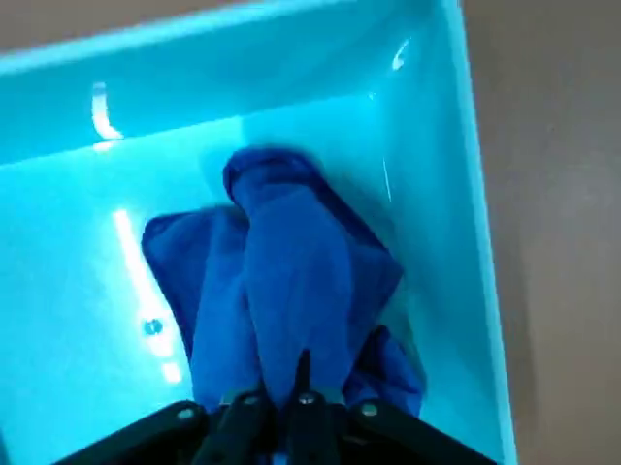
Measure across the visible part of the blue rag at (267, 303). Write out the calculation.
True size: about 12.5 cm
Edges: (181, 334), (393, 260)
Apparent size = sqrt((393 - 181)^2 + (334 - 260)^2) = 225 px
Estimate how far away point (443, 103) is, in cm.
13.8
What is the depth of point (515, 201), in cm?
21.9
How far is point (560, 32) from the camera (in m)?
0.21
